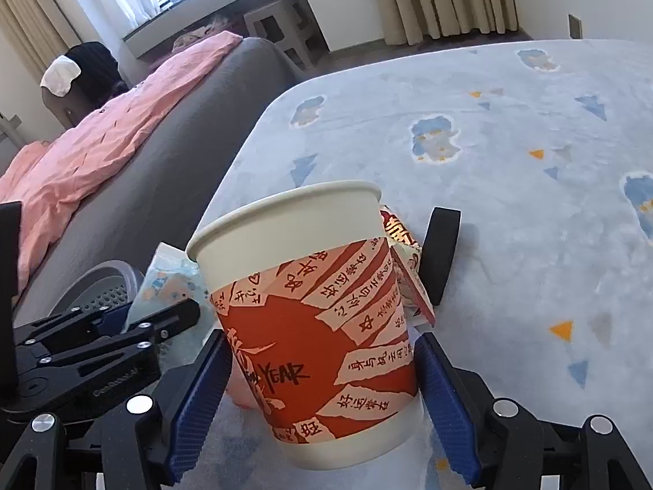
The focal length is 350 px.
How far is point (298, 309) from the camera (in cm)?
9.4
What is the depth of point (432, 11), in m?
1.381
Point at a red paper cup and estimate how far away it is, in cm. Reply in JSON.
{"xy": [295, 269], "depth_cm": 9.4}
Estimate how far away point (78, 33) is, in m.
1.727
